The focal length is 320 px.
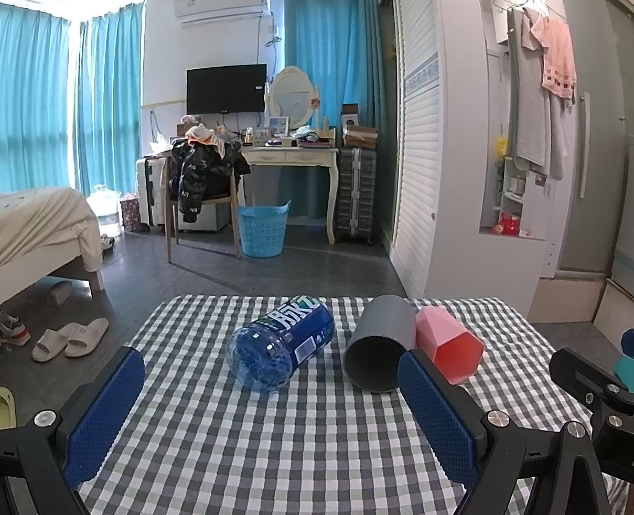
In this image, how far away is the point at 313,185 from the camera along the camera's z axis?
2654 mm

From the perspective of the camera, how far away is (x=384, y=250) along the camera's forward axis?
237.5 cm

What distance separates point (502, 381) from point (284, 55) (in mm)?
2806

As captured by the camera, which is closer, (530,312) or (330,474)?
(330,474)

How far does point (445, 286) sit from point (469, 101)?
761 mm

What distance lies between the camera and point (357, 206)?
2363 millimetres

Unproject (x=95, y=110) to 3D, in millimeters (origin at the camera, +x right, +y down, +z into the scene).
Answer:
(-2342, -1635, 2629)

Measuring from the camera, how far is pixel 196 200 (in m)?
1.67

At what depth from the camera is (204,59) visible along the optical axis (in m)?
2.40

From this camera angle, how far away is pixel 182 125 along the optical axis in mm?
2298

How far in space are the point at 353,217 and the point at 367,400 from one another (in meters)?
2.15

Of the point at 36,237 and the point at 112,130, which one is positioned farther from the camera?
the point at 112,130

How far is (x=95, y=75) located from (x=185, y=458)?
3.88 meters

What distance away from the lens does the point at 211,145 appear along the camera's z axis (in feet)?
5.32

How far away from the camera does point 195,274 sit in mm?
1808

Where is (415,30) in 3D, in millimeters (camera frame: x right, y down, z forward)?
(572, -1190, 1346)

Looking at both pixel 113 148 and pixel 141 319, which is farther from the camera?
pixel 113 148

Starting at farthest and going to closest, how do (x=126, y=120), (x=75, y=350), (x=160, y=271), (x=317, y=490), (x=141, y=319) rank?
1. (x=126, y=120)
2. (x=160, y=271)
3. (x=141, y=319)
4. (x=75, y=350)
5. (x=317, y=490)

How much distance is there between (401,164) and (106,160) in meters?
2.96

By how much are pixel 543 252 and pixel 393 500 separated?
1460 mm

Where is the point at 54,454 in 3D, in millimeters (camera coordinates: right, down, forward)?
(-55, 44, 43)

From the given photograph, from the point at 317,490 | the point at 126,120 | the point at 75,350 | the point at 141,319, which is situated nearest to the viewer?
the point at 317,490

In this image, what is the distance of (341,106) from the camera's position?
2500 mm
